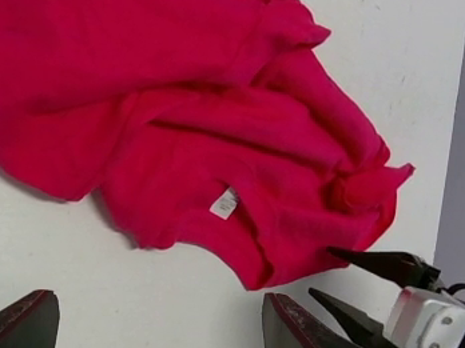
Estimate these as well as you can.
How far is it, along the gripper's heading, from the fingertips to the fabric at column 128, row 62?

Approx. 180 millimeters.

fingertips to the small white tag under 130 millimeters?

no

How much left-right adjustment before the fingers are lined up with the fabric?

It comes to 23 millimeters to the left.

